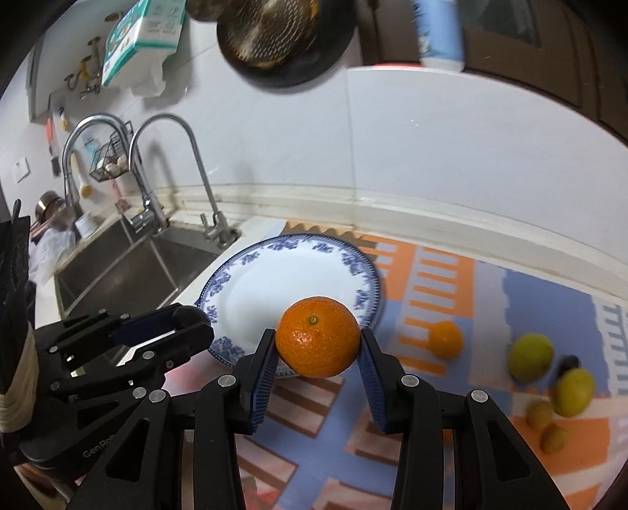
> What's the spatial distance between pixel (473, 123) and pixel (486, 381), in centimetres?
Around 28.5 cm.
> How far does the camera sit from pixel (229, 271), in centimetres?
Around 31.3 cm.
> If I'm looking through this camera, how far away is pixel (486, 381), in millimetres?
Around 165 mm.
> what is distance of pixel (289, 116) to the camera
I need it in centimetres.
Around 31.1 cm.
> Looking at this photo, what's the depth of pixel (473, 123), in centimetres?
Around 20.7 cm.
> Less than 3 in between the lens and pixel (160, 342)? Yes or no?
No.
